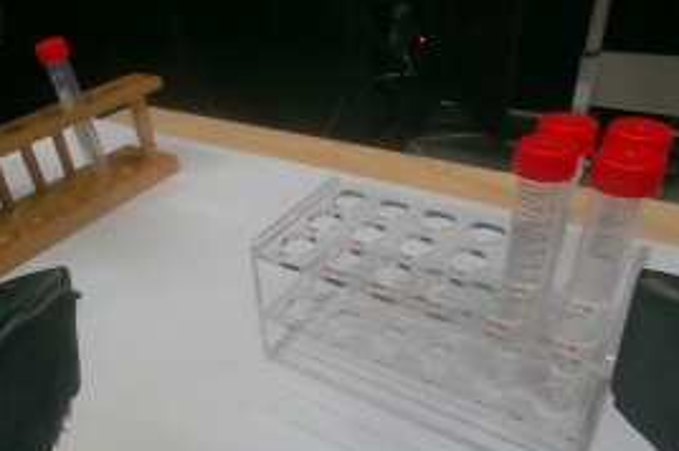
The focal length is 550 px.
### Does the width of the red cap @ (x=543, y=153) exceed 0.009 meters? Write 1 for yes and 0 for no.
1

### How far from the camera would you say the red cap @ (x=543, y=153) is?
It's 18.8 centimeters away.

